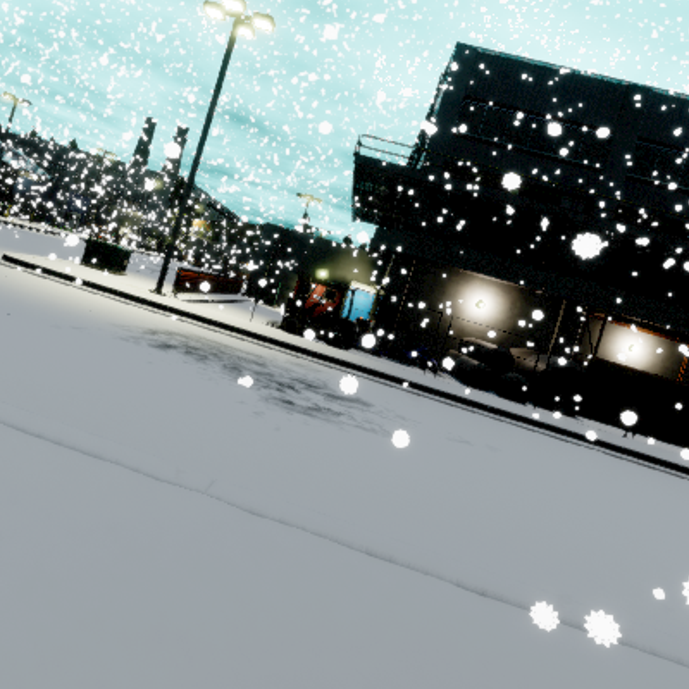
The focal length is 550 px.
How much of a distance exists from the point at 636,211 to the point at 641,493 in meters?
19.1

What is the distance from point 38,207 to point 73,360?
70.8 meters

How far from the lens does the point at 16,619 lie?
2299mm

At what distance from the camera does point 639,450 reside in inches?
629

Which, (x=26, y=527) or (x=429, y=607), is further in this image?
(x=429, y=607)

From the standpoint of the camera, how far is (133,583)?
2.81m

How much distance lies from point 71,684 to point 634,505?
10.1 metres

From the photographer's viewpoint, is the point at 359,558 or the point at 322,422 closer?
the point at 359,558

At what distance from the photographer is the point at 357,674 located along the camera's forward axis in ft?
9.21

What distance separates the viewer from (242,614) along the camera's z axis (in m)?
2.92

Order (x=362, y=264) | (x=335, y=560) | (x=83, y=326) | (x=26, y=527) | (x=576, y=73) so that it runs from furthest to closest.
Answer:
(x=362, y=264)
(x=576, y=73)
(x=83, y=326)
(x=335, y=560)
(x=26, y=527)

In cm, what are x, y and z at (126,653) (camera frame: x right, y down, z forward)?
(-91, 126, 235)

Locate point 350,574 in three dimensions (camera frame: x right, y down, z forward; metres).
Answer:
(0.01, 1.43, 3.72)

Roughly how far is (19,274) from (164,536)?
1389 centimetres

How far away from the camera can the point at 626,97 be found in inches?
1019

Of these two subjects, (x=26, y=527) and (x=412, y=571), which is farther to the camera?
(x=412, y=571)

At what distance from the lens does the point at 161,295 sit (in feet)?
58.8

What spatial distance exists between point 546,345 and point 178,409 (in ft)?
76.0

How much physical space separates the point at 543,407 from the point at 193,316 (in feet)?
43.5

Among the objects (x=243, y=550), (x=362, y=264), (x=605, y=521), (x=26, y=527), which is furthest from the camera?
(x=362, y=264)

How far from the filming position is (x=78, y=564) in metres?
2.78

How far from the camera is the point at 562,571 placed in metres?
5.91

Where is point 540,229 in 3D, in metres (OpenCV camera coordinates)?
(9.04, -5.52, 26.59)
